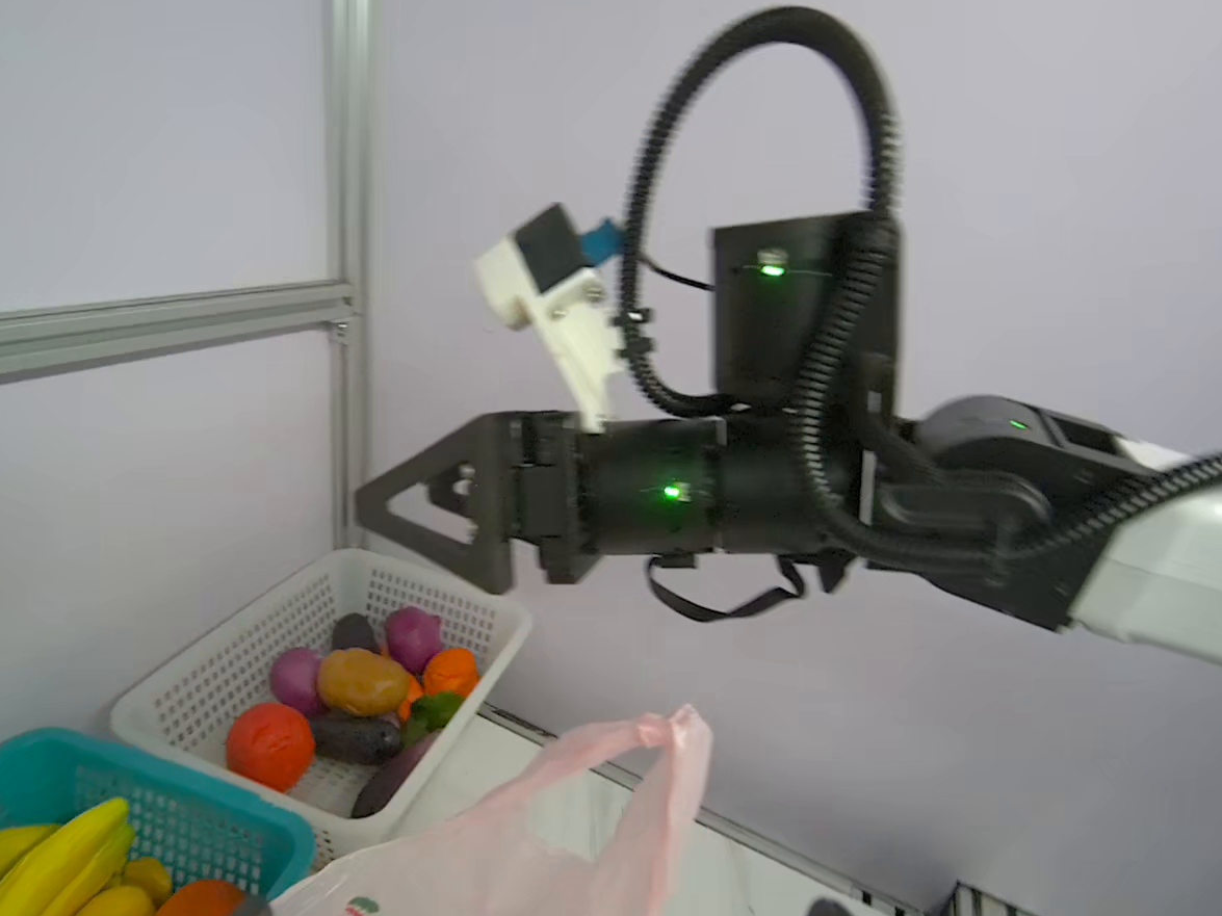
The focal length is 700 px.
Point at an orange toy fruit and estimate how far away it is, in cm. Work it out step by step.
Location: (270, 743)
Edges: (232, 727), (312, 761)
Size in pixels = √((312 − 232)² + (761 − 727)²) = 87 px
Physical size ≈ 7.5 cm
Depth = focal length × physical size ÷ size in pixels = 700 × 7.5 ÷ 87 = 60.3 cm
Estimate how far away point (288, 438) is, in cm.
74.8
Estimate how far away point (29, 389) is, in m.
0.50
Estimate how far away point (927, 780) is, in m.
0.66
